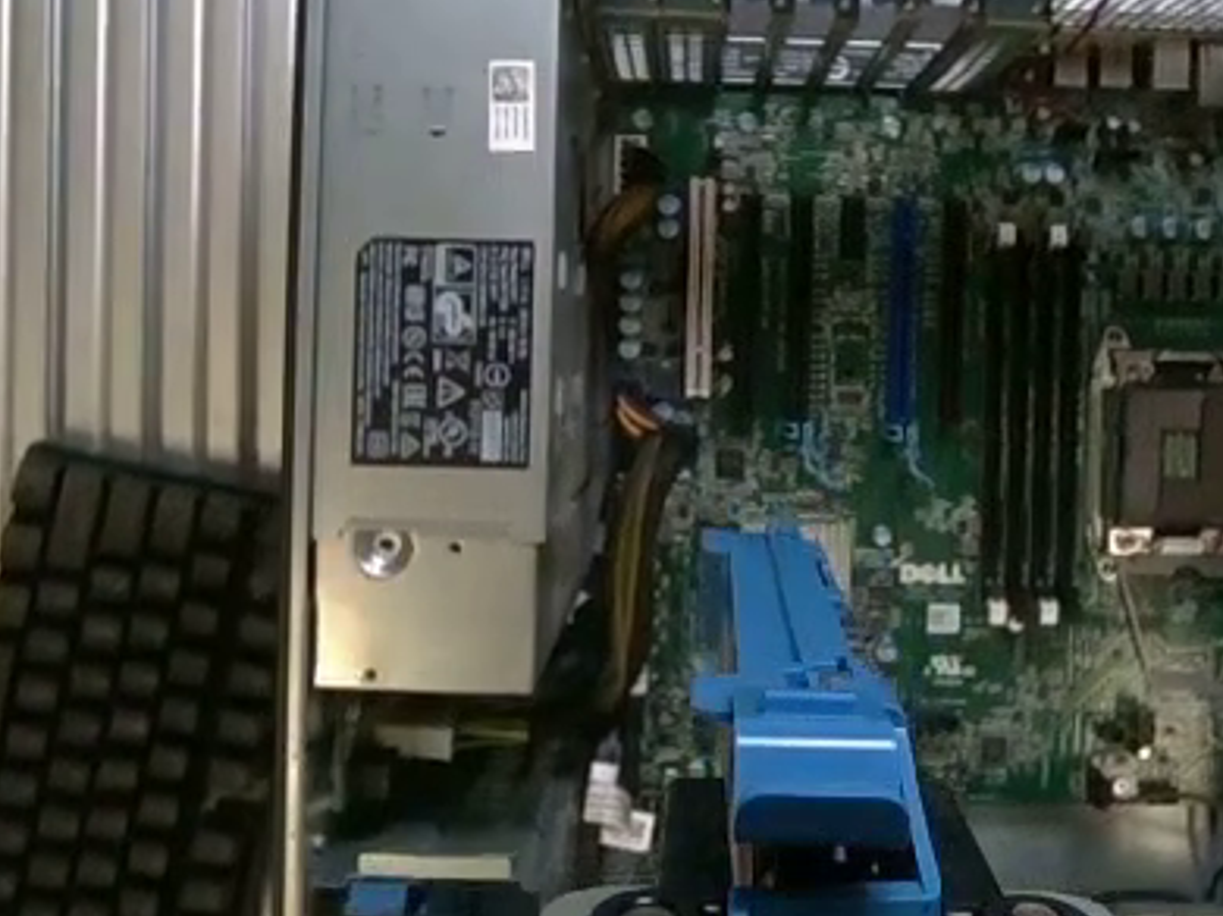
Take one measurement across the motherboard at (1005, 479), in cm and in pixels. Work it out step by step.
True span ≈ 28.4 cm
Edges: (1005, 98), (1005, 801)
Span in the image = 801 − 98 = 703 px
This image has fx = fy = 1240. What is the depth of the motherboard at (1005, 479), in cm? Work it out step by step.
Depth = focal length × true span / span in the image = 1240 × 28.4 / 703 = 50.1 cm
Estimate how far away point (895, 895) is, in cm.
10.3
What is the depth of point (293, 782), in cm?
34.8
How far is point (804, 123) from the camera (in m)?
0.496
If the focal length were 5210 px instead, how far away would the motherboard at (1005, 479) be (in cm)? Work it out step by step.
Depth = focal length × true span / span in the image = 5210 × 28.4 / 703 = 210.5 cm
